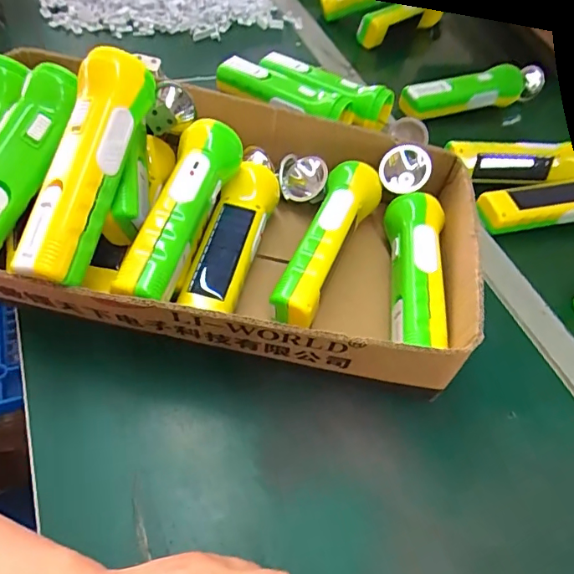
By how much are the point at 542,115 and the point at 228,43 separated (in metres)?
0.50

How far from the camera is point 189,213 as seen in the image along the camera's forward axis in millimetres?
346

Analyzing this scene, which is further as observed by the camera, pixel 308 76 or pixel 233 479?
pixel 308 76

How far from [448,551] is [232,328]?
20.1 centimetres

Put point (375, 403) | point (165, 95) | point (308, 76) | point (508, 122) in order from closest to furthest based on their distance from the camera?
point (375, 403) → point (165, 95) → point (308, 76) → point (508, 122)

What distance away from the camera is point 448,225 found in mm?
424

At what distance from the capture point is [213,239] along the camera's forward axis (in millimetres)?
389

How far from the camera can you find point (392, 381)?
34.9 centimetres

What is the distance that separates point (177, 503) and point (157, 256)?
15.9 cm

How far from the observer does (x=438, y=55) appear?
86.0 centimetres

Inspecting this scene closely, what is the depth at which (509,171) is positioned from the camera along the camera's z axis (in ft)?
1.84

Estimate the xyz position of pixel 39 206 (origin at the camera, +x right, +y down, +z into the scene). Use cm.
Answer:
(-15.6, -5.1, 30.8)

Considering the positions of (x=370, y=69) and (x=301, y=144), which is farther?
(x=370, y=69)

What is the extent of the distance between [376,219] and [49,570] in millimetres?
365

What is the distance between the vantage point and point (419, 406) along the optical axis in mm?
365

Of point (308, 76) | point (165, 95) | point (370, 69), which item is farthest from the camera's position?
point (370, 69)

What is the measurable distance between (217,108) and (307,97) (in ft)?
0.40

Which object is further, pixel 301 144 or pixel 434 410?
pixel 301 144

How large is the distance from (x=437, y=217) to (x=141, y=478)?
1.012 feet

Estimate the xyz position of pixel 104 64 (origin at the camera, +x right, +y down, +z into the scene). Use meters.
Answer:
(-0.129, -0.157, 0.343)

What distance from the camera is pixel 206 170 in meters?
0.37

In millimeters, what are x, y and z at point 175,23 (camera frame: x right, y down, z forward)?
(-146, -343, 635)

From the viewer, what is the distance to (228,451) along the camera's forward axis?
0.34m
